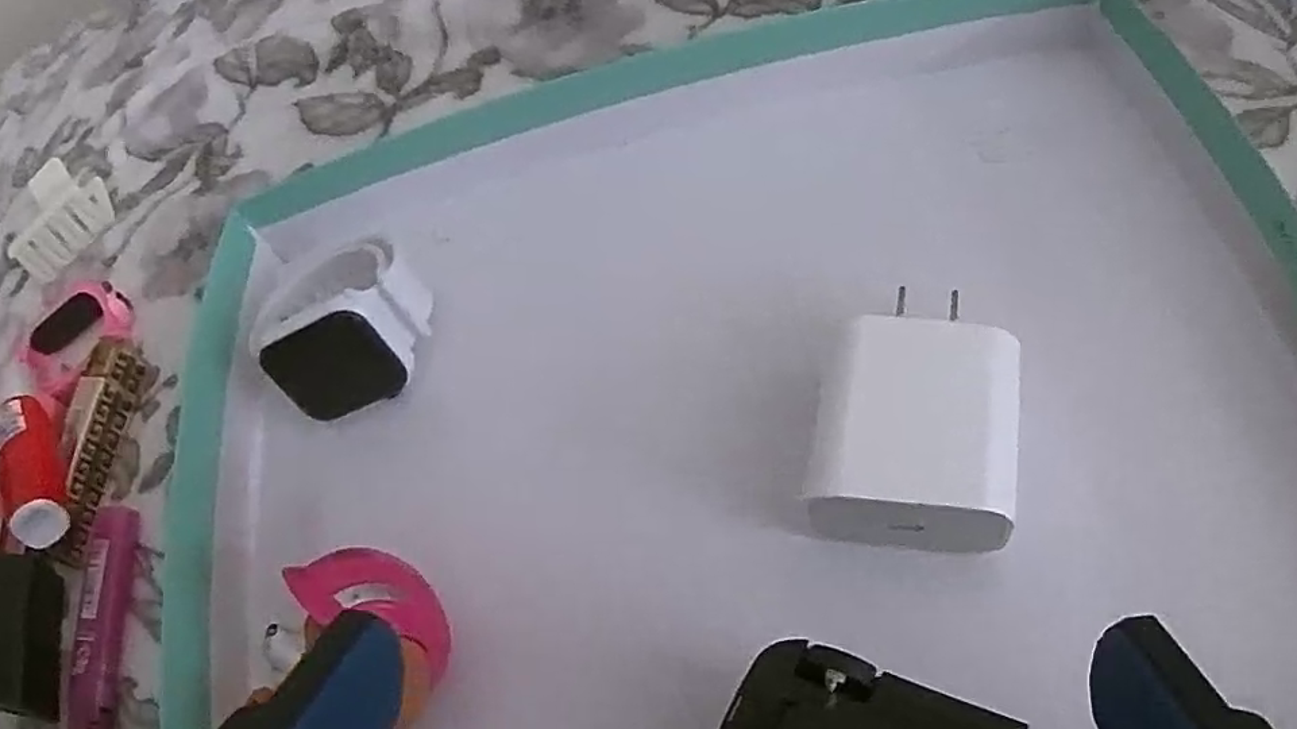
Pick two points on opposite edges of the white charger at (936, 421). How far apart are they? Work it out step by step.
Physical size ≈ 4.0 cm
Opposite edges: (817, 415), (1018, 426)
Apparent size = √((1018 - 817)² + (426 - 415)²) = 201 px
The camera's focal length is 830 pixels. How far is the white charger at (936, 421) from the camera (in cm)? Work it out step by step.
Distance from the camera = focal length · physical size / apparent size = 830 · 4.0 / 201 = 16.5 cm
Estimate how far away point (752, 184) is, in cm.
23.2
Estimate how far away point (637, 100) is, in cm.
23.7
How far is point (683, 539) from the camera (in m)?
0.184
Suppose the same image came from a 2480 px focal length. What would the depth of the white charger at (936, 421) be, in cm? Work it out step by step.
Distance from the camera = focal length · physical size / apparent size = 2480 · 4.0 / 201 = 49.4 cm
